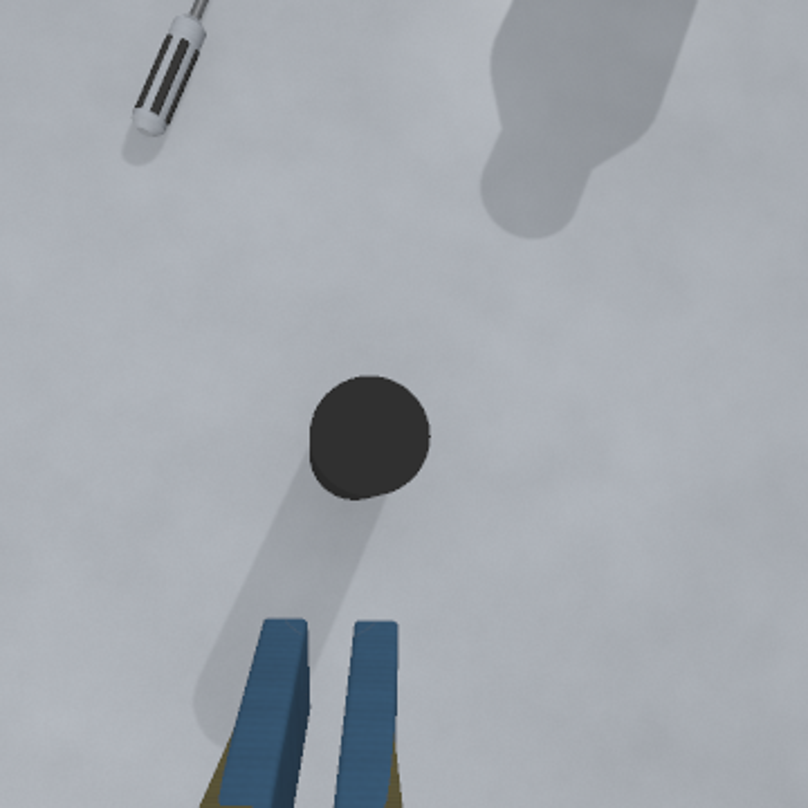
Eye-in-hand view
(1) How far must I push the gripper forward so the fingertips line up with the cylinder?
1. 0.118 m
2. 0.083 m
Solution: 2
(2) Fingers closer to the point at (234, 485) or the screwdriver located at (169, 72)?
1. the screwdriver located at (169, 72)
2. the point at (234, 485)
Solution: 2
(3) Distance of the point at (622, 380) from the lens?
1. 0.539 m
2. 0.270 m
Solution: 2
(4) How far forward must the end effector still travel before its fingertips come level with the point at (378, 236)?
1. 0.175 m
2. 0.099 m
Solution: 1
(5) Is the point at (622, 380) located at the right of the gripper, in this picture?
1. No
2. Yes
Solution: 2
